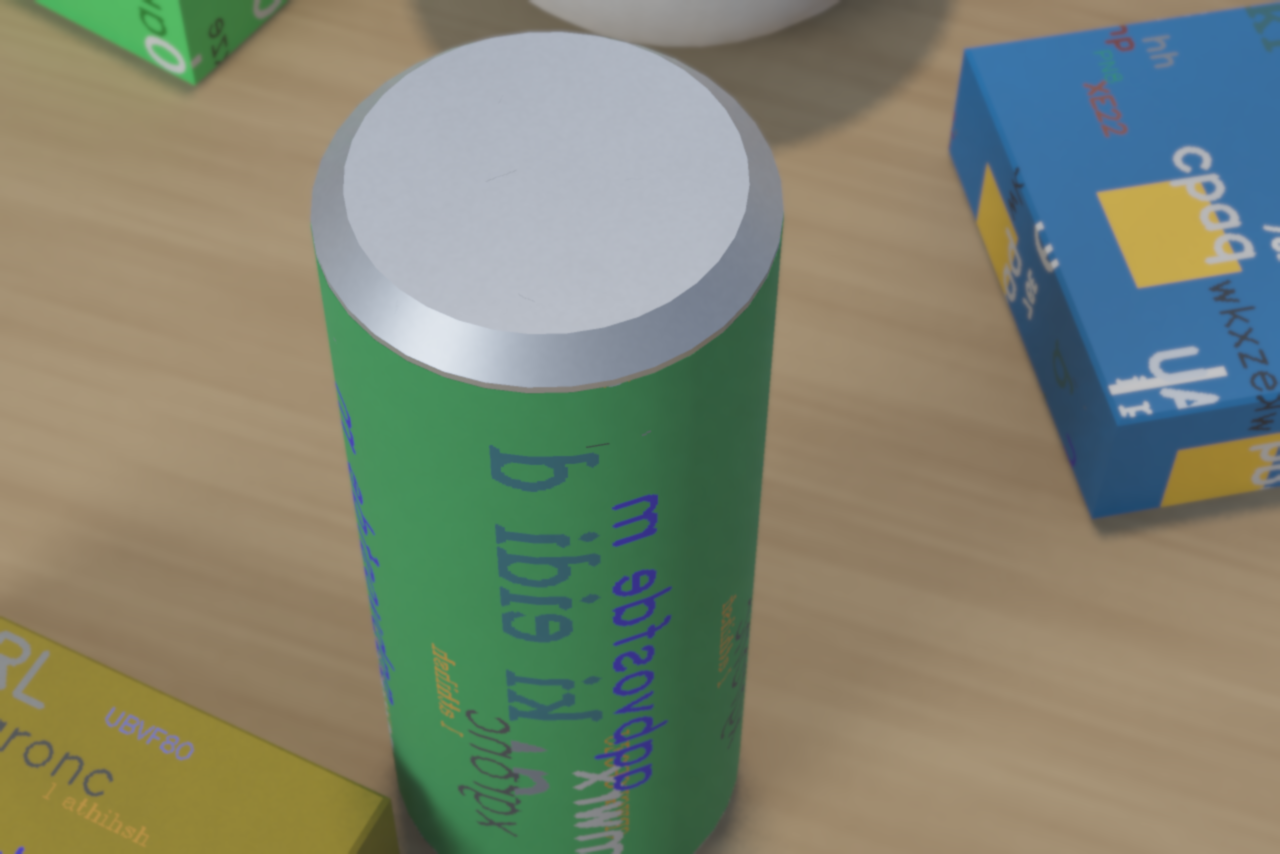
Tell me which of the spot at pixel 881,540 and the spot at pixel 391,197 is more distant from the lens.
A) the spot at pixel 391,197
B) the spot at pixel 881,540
B)

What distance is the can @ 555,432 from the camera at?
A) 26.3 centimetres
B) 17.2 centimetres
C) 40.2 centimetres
A)

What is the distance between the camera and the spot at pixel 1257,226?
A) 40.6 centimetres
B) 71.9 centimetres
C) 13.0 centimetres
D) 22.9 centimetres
A)

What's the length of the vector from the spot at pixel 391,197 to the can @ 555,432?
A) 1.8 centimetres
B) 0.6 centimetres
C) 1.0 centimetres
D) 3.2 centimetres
D)

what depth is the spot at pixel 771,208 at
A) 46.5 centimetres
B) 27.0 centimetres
B)

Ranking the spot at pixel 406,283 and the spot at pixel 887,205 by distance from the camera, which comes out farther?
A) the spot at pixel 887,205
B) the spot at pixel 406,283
A)

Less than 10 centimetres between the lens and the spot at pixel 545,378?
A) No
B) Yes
A)

